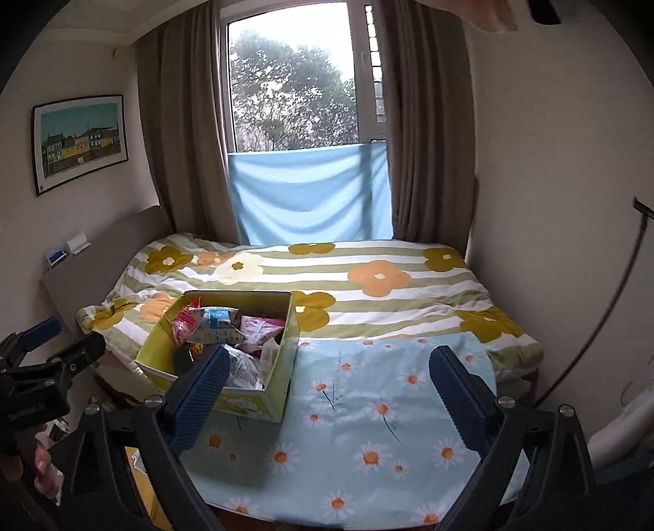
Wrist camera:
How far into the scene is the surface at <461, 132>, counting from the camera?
about 38.9 inches
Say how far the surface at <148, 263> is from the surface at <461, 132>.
about 68.1 inches
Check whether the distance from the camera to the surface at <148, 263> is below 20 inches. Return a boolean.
false
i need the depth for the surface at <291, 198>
about 55.6 inches
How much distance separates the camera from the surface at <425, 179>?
about 46.5 inches
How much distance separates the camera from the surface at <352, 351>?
about 19.1 inches
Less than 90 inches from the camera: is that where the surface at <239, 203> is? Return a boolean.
true
